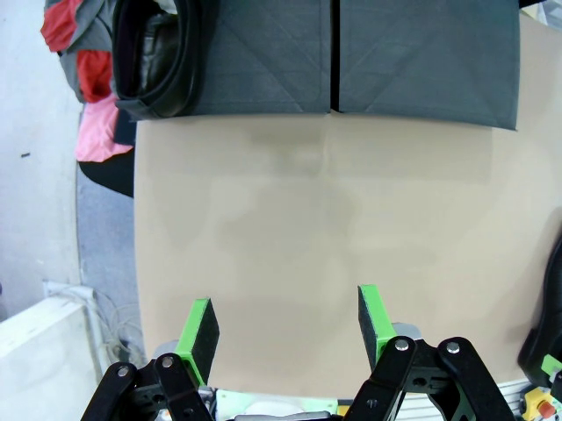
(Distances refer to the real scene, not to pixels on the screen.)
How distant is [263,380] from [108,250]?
123.2cm

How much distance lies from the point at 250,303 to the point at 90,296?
1.397 metres

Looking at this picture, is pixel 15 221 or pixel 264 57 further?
pixel 15 221

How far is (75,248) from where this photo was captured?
1.367 meters

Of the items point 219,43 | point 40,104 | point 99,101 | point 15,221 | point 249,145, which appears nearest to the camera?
point 219,43

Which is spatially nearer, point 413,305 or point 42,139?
point 413,305

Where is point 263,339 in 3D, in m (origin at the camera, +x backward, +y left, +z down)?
(-0.407, 0.026, 0.168)

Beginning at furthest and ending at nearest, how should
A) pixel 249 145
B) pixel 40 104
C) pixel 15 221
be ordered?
pixel 15 221 → pixel 40 104 → pixel 249 145

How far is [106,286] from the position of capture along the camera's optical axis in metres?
1.381

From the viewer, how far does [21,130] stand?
4.304ft

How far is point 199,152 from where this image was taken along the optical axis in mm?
380

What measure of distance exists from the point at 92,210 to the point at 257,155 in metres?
1.296

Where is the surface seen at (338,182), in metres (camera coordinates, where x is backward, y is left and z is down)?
(-0.374, -0.066, -0.039)

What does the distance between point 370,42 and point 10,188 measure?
6.540 feet

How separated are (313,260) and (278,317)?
0.297 ft

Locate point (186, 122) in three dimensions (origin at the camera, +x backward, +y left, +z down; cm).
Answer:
(-37.6, 12.1, -11.7)

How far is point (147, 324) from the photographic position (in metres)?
0.417

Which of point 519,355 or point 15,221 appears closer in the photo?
point 519,355

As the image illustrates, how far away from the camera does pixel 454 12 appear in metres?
0.254

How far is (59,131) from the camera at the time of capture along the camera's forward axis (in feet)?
4.239

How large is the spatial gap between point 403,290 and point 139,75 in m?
0.393

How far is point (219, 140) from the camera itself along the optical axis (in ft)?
1.234

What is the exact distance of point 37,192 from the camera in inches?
53.04
